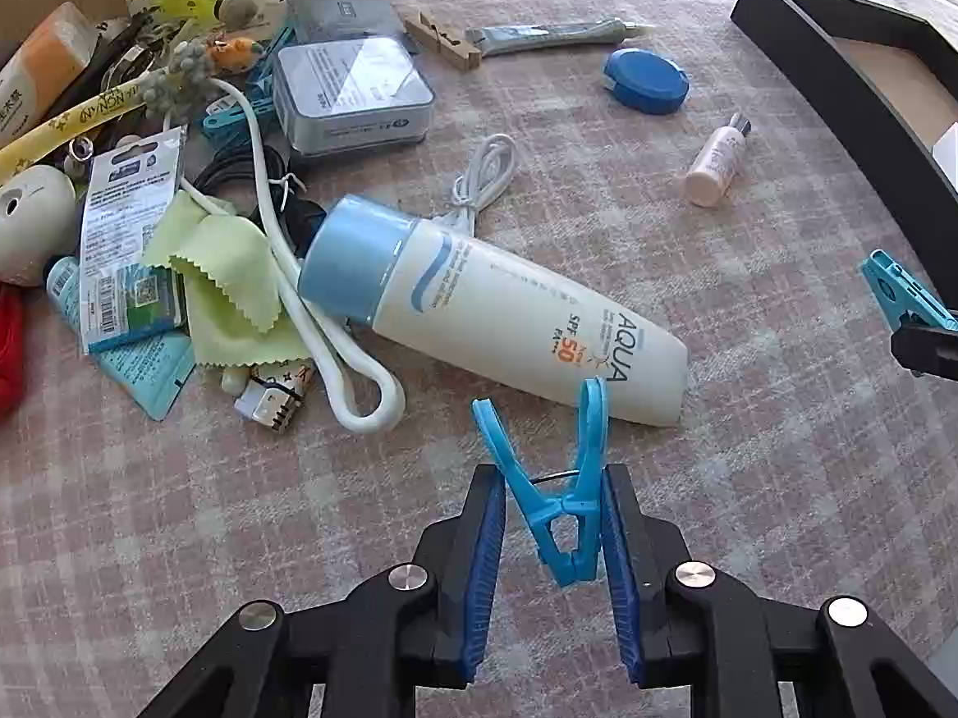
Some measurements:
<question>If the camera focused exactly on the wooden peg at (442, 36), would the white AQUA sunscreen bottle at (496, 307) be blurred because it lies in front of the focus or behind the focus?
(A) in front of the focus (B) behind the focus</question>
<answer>A</answer>
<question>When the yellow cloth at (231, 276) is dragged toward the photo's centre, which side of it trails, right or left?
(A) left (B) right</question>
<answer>A</answer>
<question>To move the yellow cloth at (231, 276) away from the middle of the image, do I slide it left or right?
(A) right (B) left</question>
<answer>B</answer>
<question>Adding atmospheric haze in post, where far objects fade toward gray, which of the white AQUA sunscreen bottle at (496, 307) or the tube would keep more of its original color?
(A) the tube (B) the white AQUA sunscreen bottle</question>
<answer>B</answer>
